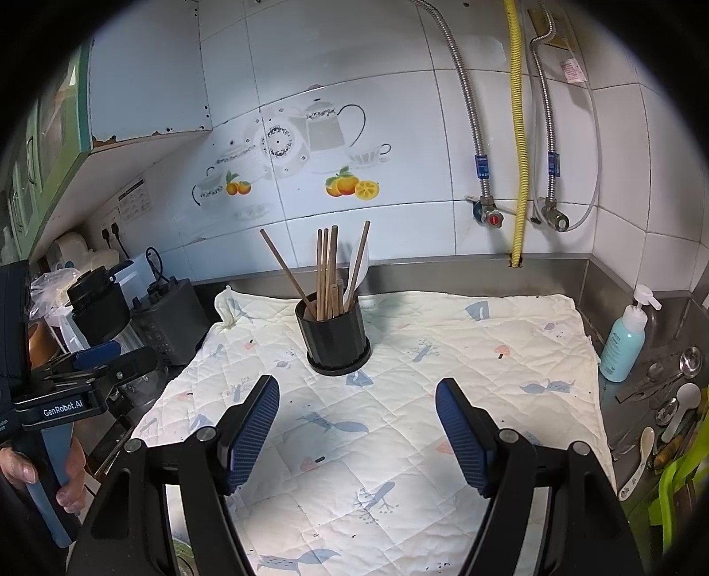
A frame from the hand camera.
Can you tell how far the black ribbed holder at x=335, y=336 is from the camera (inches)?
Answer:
16.1 in.
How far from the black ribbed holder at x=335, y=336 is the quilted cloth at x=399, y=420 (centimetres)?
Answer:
15.6 cm.
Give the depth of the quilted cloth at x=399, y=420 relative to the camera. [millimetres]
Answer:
347 mm.
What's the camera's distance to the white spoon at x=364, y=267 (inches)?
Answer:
16.7 in.
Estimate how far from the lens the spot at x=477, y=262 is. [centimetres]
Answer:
47.6 cm.
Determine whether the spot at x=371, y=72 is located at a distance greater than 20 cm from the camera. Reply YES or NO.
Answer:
YES.
